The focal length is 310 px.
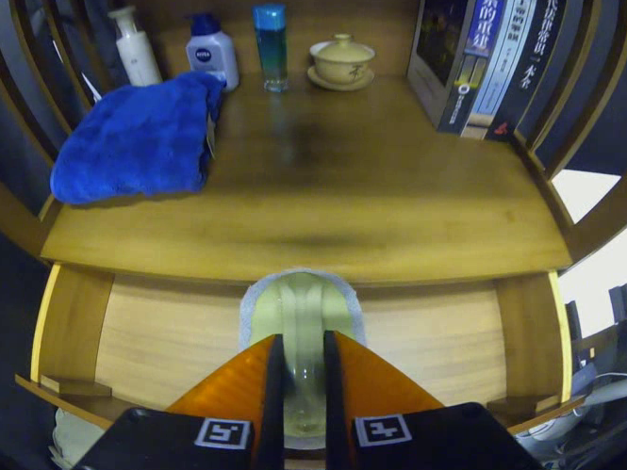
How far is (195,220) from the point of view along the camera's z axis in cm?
26.7

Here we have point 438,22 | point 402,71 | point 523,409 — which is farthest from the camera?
point 402,71

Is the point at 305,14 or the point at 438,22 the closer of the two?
the point at 438,22

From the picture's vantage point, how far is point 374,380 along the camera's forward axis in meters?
0.099

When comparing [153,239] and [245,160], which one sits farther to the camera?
[245,160]

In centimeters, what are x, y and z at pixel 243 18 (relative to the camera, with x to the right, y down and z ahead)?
(-9.8, -35.2, 32.5)

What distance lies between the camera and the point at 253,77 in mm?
415

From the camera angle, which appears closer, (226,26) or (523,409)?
(523,409)

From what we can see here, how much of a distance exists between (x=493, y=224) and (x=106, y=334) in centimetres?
48.0

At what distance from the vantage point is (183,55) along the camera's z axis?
1.225 ft

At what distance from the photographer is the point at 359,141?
0.326 meters

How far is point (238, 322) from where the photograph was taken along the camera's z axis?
0.340 meters

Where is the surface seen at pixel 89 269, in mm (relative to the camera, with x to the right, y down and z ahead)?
(-280, 55, 312)

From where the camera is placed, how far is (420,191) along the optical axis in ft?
0.933

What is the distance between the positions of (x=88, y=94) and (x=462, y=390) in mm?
621

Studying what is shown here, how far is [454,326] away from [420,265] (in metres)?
0.155

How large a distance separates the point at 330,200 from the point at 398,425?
234 mm

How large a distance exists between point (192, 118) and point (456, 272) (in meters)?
0.285

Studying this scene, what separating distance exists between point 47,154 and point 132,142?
0.395 ft

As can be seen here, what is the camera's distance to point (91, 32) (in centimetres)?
23.0

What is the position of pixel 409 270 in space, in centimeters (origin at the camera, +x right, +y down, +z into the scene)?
(7.7, 3.4, 23.9)

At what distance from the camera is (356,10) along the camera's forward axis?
31.7cm

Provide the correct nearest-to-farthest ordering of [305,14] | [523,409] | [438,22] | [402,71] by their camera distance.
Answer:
[523,409] → [438,22] → [305,14] → [402,71]
